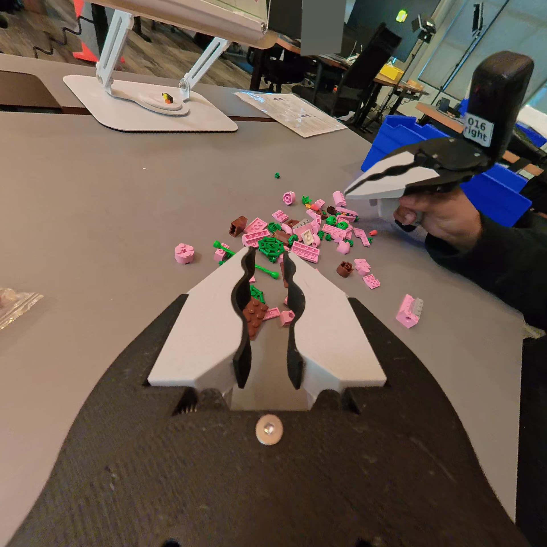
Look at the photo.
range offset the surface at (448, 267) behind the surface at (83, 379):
8.6in
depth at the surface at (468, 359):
9.7in
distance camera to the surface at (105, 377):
2.6in
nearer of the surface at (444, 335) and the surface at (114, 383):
the surface at (114, 383)
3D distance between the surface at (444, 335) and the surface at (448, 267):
5.8in
